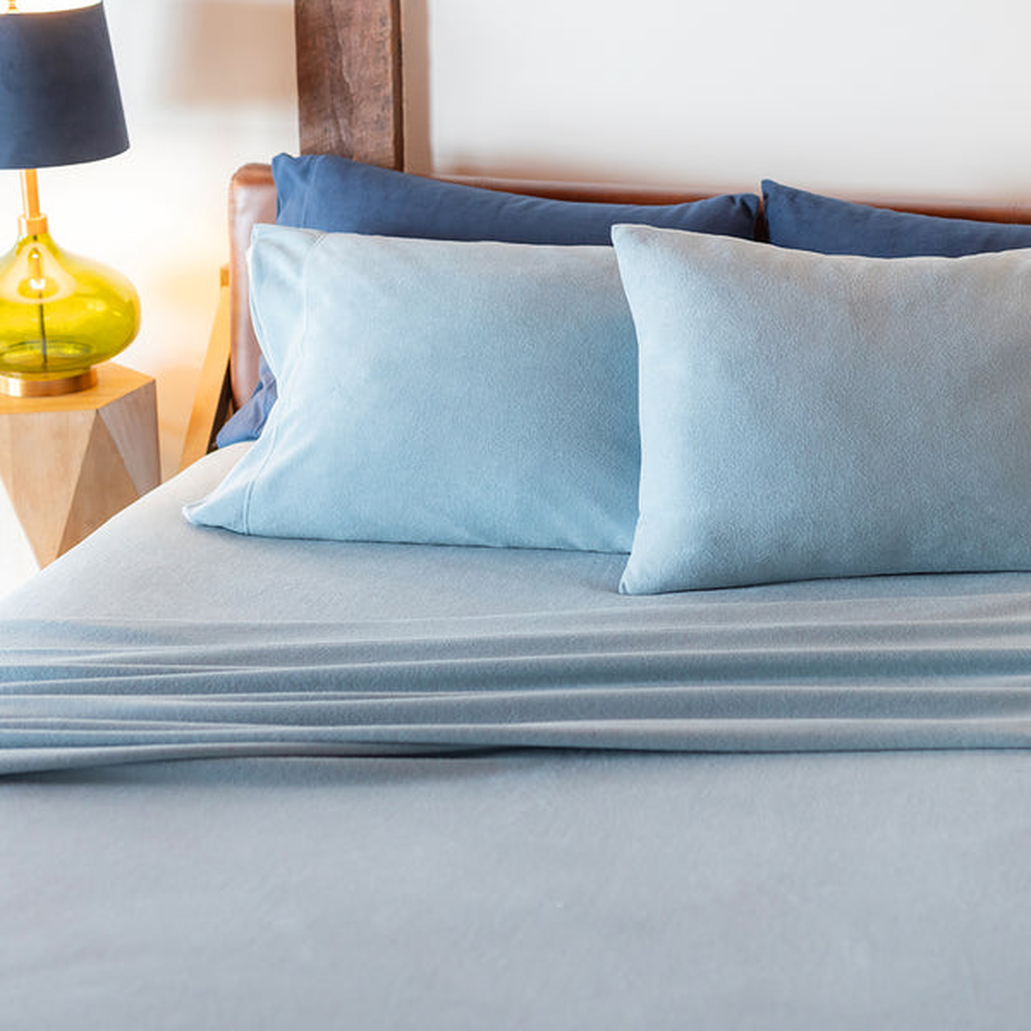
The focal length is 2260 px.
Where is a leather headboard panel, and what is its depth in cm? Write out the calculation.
Position in the image: (239, 239)
Edge pixels: (237, 406), (250, 165)
Size in pixels = √((250 - 237)² + (406 - 165)²) = 241 px
Real size ≈ 37.1 cm
Distance from the camera = focal length · real size / size in pixels = 2260 · 37.1 / 241 = 347.9 cm
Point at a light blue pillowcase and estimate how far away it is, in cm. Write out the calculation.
Position in the image: (440, 396)
Edge pixels: (279, 385), (636, 406)
Size in pixels = √((636 - 279)² + (406 - 385)²) = 358 px
Real size ≈ 46.3 cm
Distance from the camera = focal length · real size / size in pixels = 2260 · 46.3 / 358 = 292.3 cm
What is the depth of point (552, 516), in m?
2.905
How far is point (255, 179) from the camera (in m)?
3.475
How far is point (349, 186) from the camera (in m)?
3.257
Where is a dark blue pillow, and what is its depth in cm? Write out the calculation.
Position in the image: (456, 222)
Edge pixels: (280, 222), (755, 196)
Size in pixels = √((755 - 280)² + (222 - 196)²) = 476 px
Real size ≈ 68.0 cm
Distance from the camera = focal length · real size / size in pixels = 2260 · 68.0 / 476 = 322.9 cm
